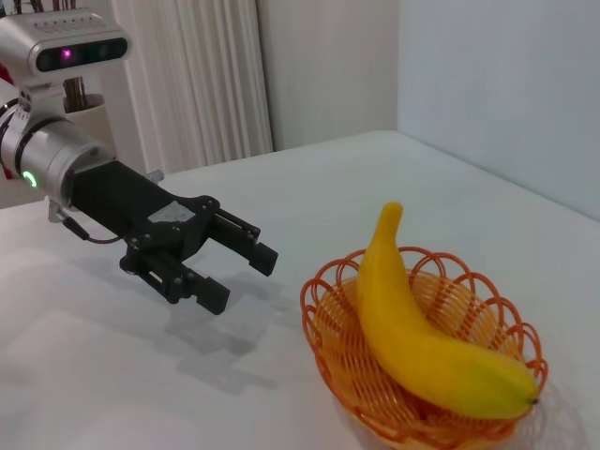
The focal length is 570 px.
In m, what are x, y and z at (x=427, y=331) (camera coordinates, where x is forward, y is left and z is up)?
(0.322, -0.068, -0.060)

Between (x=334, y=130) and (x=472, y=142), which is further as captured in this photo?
(x=334, y=130)

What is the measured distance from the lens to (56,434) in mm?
346

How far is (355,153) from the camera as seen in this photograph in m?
0.764

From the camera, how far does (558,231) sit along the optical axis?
0.518 m

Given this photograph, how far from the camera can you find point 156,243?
1.235ft

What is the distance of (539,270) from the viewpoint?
1.516 ft

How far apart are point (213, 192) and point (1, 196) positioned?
2.309 meters

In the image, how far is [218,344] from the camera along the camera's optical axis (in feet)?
1.348

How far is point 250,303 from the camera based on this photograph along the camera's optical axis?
0.456m

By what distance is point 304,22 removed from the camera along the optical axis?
3.677 ft

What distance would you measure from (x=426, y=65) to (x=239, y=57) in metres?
0.736

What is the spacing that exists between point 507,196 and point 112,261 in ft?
1.321

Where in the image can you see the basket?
(324, 323)

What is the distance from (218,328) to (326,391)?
110 mm

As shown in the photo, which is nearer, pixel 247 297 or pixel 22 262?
pixel 247 297

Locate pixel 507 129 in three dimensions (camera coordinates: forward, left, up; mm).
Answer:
(616, -217, 104)

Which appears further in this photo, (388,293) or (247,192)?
(247,192)
